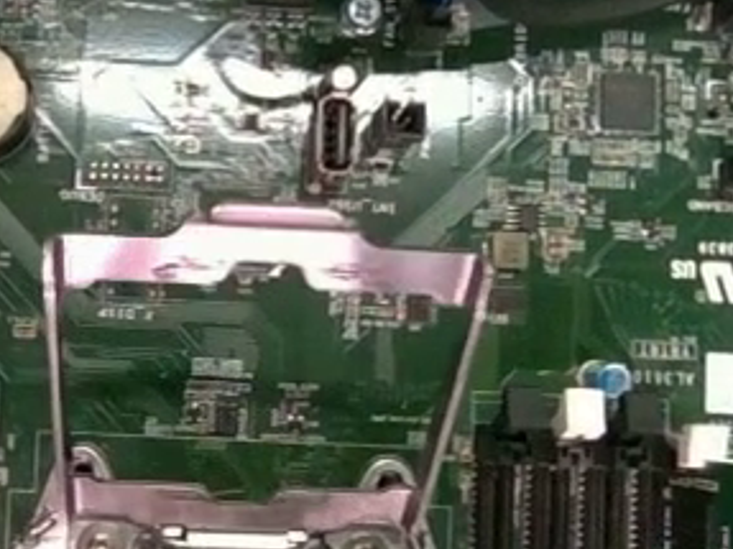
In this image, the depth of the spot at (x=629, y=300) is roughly twenty centimetres.
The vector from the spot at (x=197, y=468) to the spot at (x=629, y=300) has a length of nine centimetres.
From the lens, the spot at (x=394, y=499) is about seventeen centimetres away.
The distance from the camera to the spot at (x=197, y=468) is eighteen centimetres.
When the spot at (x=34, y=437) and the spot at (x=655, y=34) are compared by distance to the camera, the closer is the spot at (x=34, y=437).
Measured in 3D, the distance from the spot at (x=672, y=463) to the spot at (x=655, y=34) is eight centimetres.
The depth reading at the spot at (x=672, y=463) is nineteen centimetres.
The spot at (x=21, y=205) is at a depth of eighteen centimetres.
